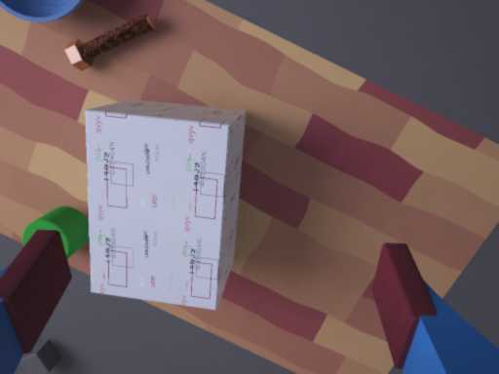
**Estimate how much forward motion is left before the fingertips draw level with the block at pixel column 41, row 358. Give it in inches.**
Looks like 5.4 in.

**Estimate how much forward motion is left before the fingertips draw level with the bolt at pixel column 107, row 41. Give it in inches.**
Looks like 8.1 in.

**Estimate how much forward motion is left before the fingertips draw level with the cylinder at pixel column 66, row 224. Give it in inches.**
Looks like 6.4 in.

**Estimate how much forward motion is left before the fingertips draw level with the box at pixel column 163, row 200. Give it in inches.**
Looks like 4.6 in.

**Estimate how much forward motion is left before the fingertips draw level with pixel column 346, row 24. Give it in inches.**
Looks like 8.2 in.

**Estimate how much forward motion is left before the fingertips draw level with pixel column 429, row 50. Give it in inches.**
Looks like 7.9 in.

